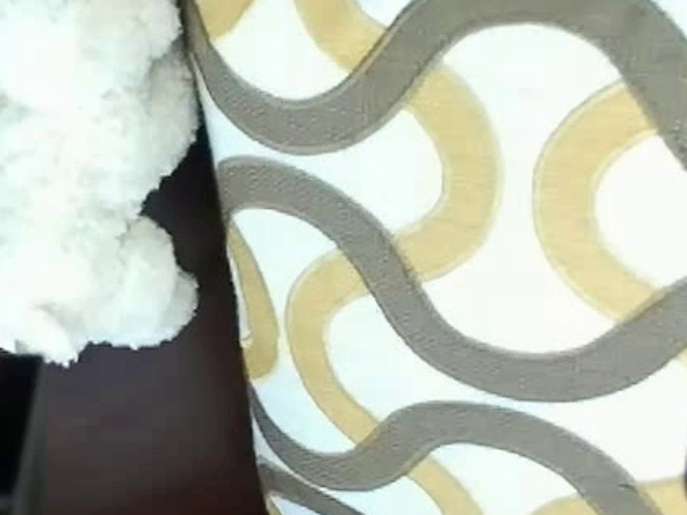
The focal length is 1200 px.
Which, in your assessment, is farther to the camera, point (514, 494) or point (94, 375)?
point (94, 375)

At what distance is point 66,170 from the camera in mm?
457

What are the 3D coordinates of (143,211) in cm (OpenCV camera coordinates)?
(-8.8, -2.0, 51.8)

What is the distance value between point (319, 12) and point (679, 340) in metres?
0.168

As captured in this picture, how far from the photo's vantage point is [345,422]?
1.660 ft

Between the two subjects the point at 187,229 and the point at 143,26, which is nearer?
the point at 143,26

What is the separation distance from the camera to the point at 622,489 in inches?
18.44

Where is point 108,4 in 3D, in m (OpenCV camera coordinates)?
(-0.088, -0.095, 0.442)

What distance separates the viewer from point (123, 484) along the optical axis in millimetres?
594

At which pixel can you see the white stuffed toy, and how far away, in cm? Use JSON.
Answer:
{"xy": [69, 151], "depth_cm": 45.6}

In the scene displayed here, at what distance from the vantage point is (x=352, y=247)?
1.518ft

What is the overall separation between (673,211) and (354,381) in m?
0.144

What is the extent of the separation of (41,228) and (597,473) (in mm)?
229

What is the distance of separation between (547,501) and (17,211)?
0.235m

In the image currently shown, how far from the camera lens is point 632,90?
1.331ft

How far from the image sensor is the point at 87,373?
0.561 meters

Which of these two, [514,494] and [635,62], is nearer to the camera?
[635,62]

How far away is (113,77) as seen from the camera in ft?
1.479

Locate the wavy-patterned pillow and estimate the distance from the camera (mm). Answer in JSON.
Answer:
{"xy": [633, 177], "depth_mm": 413}
